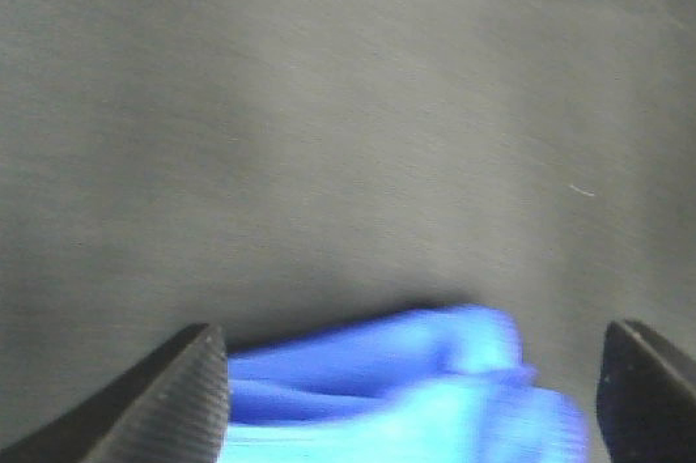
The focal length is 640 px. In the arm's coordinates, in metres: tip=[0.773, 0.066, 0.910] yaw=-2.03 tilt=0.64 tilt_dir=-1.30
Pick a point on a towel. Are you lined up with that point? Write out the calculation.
Towel: at (403, 427)
Where the gripper would land if it went straight down: (204, 288)
Error right in the picture ≈ 0.077 m
Error up in the picture ≈ -0.059 m
Picture right, in the arm's axes = (cos(yaw), sin(yaw)) = (cos(-2.03), sin(-2.03)) = (-0.443, -0.896)
Picture up, in the arm's axes = (-sin(yaw), cos(yaw)) = (0.896, -0.443)
Move = error right × picture right + error up × picture up = 0.077 × (-0.443, -0.896) + (-0.059) × (0.896, -0.443) = (-0.087, -0.043) m
Target = tip + move = (0.773, 0.066) + (-0.087, -0.043) = (0.686, 0.023) m
Distance to move = √((-0.087)² + (-0.043)²) = 0.097 m
Lined up (within 0.02 m)? 0.097 ≥ 0.02, so no
